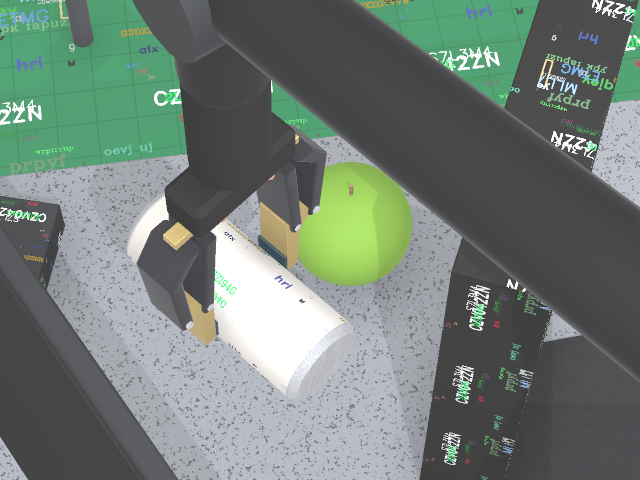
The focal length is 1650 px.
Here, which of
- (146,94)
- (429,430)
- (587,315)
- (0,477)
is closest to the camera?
(587,315)

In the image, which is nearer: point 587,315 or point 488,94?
point 587,315

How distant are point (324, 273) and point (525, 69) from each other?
0.26 meters

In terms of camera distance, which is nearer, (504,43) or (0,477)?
(0,477)

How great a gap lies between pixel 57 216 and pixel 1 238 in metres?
0.59

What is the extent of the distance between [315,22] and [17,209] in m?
0.55

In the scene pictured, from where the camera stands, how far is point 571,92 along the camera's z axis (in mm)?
858

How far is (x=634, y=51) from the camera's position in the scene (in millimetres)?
2228

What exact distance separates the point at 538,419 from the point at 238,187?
0.36 metres

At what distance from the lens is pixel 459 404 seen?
3.053 ft

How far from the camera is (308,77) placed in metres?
0.60

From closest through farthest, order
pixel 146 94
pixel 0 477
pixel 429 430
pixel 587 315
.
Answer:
1. pixel 587 315
2. pixel 429 430
3. pixel 0 477
4. pixel 146 94

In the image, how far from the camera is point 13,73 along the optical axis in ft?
7.24

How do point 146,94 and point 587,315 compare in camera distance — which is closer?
point 587,315

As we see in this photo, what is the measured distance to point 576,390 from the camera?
1.08m

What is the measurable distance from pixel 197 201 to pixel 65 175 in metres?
0.40

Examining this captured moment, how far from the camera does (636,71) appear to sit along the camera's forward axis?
2211 mm

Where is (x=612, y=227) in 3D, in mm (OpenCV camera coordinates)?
(91, -4, 511)

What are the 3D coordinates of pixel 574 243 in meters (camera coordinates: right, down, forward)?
(0.079, 0.001, 0.513)

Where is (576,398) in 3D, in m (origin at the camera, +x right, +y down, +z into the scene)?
(0.168, 0.104, 1.075)

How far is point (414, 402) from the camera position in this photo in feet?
3.53

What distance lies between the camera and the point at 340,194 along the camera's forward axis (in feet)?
3.50

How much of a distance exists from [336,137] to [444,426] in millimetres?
290
